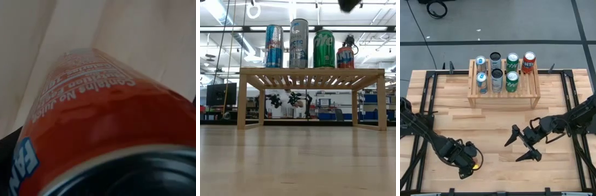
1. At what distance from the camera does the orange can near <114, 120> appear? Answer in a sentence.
Looking through the camera, the orange can near <114, 120> is about 1.9 inches away.
